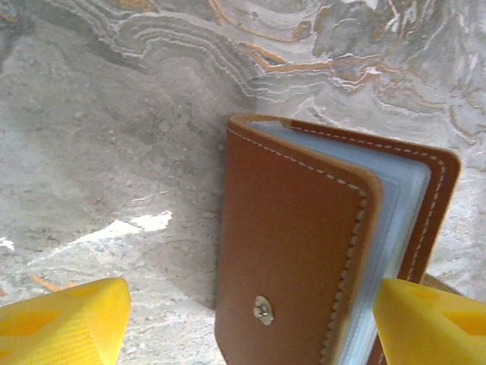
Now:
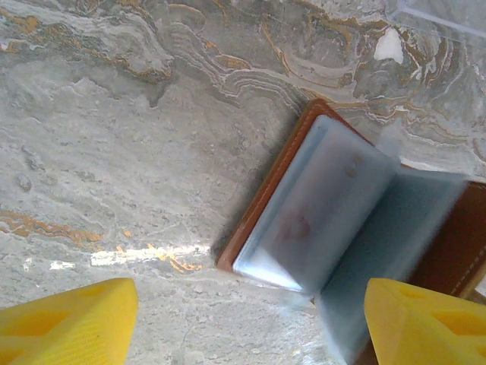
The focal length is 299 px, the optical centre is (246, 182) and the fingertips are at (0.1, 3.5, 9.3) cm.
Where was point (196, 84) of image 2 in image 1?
[68, 37]
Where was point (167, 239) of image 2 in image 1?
[61, 265]
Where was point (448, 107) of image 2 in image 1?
[427, 68]
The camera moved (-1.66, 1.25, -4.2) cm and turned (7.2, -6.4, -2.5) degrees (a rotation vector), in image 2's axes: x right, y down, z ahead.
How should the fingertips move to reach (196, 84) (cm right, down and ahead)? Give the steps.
Same point in image 1: (68, 37)
Lens distortion: small
Corrected for the turn = (68, 37) rotated by (-7.2, 6.4, 2.5) degrees = (123, 81)
Parallax in x = 123 − 196 = -73 px
Pixels from centre = 123 − 246 = -123 px
Depth = (focal length × move right − pixels from centre × move ahead) / parallax = (299 × (-1.66) − (-123) × (-4.2)) / (-73) = (-496.34 − 516.6) / (-73) = -1012.94 / (-73) = 13.9 cm
Right of the camera = (x − centre x) × depth / focal length = (196 − 246) × 13.9 / 299 = -2.3 cm
Down from the camera = (y − centre y) × depth / focal length = (84 − 182) × 13.9 / 299 = -4.6 cm
Offset = (right, down, depth) − fingertips = (-2.3, -4.6, 13.9) − (0.1, 3.5, 9.3) = (-2.4, -8.1, 4.6) cm
Between the fingers? no
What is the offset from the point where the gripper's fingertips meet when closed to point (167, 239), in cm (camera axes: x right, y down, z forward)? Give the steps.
Same point in image 1: (61, 265)
Lens distortion: small
Corrected for the turn = (61, 265) rotated by (-7.2, 6.4, 2.5) degrees = (94, 293)
Parallax in x = 94 − 167 = -73 px
Pixels from centre = 94 − 246 = -152 px
Depth = (focal length × move right − pixels from centre × move ahead) / parallax = (299 × (-1.66) − (-152) × (-4.2)) / (-73) = (-496.34 − 638.4) / (-73) = -1134.74 / (-73) = 15.5 cm
Right of the camera = (x − centre x) × depth / focal length = (167 − 246) × 15.5 / 299 = -4.1 cm
Down from the camera = (y − centre y) × depth / focal length = (239 − 182) × 15.5 / 299 = 3.0 cm
Offset = (right, down, depth) − fingertips = (-4.1, 3.0, 15.5) − (0.1, 3.5, 9.3) = (-4.2, -0.5, 6.2) cm
Between the fingers? no
